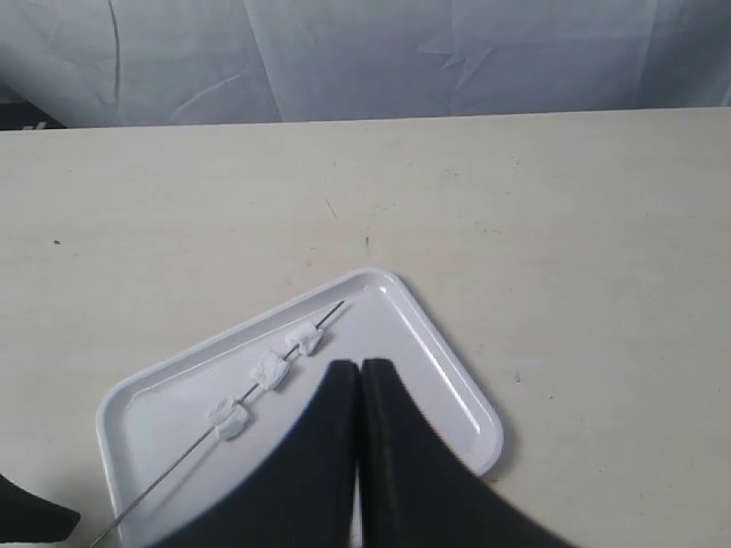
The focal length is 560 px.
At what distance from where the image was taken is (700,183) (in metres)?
0.534

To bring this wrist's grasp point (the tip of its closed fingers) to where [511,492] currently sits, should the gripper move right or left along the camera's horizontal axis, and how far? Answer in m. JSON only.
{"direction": "right", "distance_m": 0.099}

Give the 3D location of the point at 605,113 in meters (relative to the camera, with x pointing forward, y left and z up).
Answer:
(0.613, -0.262, 0.147)

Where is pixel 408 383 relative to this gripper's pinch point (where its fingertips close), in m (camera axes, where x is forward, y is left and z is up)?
(0.314, -0.035, -0.071)

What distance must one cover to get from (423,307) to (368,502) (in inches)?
15.50

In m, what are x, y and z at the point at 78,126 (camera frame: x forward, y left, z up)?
(0.908, 0.455, 0.198)

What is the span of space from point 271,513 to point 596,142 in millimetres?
595

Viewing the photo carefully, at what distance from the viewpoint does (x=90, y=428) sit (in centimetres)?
44.0

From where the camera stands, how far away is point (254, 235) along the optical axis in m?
0.553

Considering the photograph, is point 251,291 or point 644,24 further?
point 644,24

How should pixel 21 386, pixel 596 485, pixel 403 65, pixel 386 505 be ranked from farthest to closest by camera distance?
pixel 403 65 > pixel 21 386 > pixel 596 485 > pixel 386 505

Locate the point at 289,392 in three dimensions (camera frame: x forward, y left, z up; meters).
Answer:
(0.438, 0.057, -0.111)

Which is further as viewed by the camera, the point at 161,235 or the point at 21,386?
the point at 161,235

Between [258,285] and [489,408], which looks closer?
[489,408]

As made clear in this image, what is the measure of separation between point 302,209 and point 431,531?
20.38 inches

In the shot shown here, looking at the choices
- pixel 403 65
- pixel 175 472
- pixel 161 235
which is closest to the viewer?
pixel 175 472

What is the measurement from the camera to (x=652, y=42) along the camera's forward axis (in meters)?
0.663

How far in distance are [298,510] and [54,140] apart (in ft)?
2.439

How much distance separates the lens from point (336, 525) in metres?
0.062

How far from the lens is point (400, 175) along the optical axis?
0.585 m

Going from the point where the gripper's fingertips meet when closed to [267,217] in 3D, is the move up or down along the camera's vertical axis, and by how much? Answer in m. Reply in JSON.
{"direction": "up", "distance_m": 0.065}

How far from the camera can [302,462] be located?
77mm

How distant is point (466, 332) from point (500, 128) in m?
0.263

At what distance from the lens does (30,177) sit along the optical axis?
25.56 inches

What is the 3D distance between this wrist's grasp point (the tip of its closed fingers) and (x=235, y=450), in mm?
328

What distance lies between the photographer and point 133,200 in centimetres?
60.6
